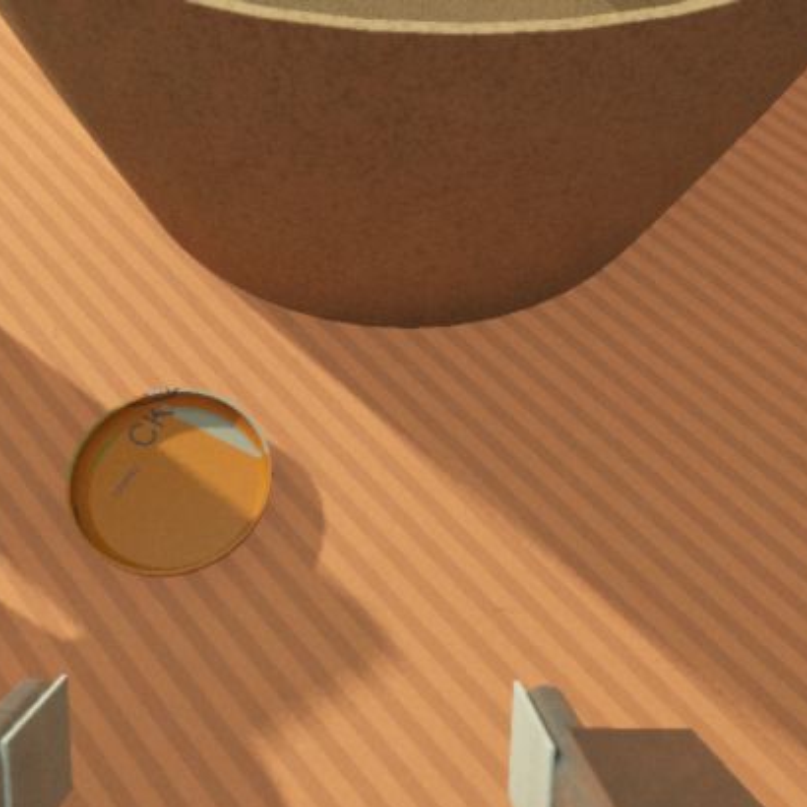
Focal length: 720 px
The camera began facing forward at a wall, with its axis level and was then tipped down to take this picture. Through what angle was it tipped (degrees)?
60 degrees.
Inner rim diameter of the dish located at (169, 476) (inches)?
2.0 in.
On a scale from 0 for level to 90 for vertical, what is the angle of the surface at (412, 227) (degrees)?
76 degrees.
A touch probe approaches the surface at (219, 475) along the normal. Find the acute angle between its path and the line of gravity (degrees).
0 degrees.
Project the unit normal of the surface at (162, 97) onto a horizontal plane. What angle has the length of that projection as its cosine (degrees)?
11 degrees.
